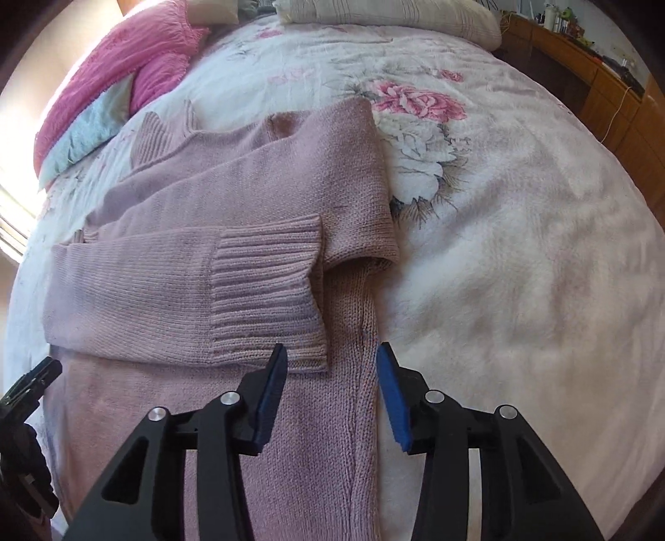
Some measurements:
| est. distance the spot at (307,308) to the pink knit sweater located at (233,232) | 8.0 cm |
| sensor-to-spot at (307,308) distance | 13.2 cm |
| viewer distance to the pink knit sweater located at (233,232) | 16.4 cm |
| true distance the white floral cover located at (520,232) to the spot at (373,87) | 23.7 cm |
| the ribbed cuff located at (265,288) distance from viewpoint | 14.3 cm |
